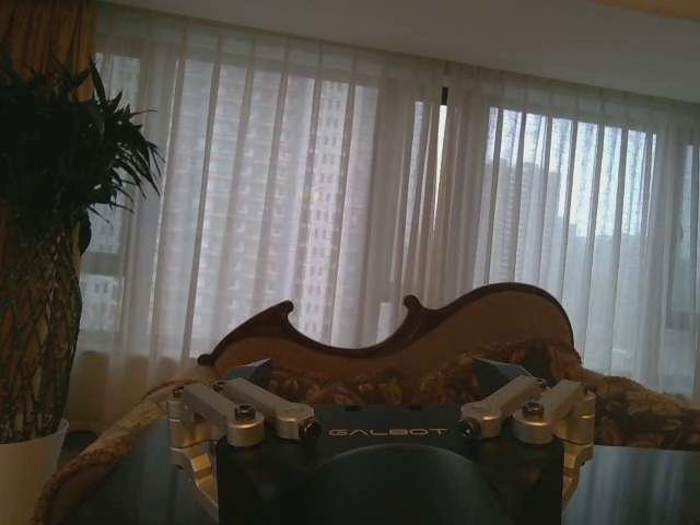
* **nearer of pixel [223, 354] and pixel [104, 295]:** Pixel [223, 354]
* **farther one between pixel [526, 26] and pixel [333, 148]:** Pixel [333, 148]
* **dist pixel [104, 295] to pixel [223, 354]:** 104 centimeters
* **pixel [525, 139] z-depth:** 268 centimeters
